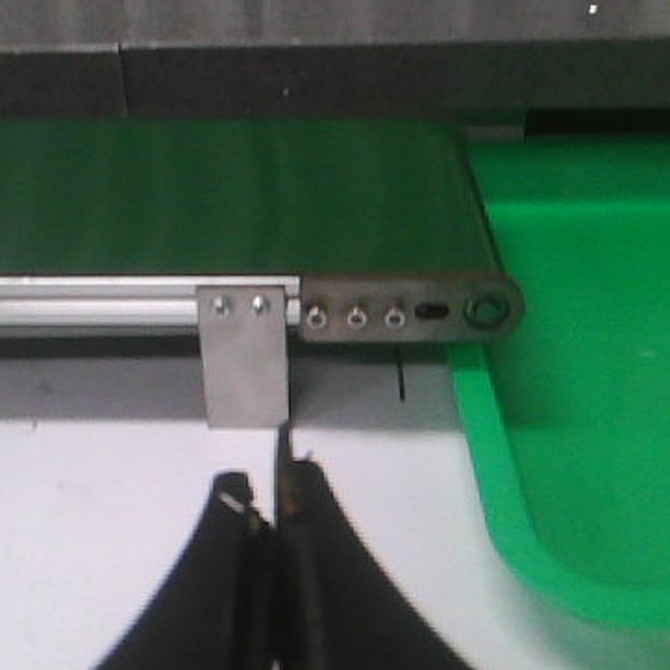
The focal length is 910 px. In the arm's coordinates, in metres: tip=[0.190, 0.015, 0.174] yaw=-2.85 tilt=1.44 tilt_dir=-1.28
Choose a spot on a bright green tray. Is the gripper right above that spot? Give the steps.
Bright green tray: pixel (659, 419)
Going straight down, the gripper lands: below the picture
Offset right in the picture ≈ 0.149 m
Offset up in the picture ≈ 0.212 m
Picture right, in the arm's axes = (cos(yaw), sin(yaw)) = (cos(-2.85), sin(-2.85)) = (-0.958, -0.287)
Picture up, in the arm's axes = (-sin(yaw), cos(yaw)) = (0.287, -0.958)
Move = offset right × picture right + offset up × picture up = 0.149 × (-0.958, -0.287) + 0.212 × (0.287, -0.958) = (-0.082, -0.246) m
Target = tip + move = (0.190, 0.015) + (-0.082, -0.246) = (0.108, -0.231) m
Length of the move = √((-0.082)² + (-0.246)²) = 0.259 m
Lined up (within 0.02 m)? 0.259 ≥ 0.02, so no
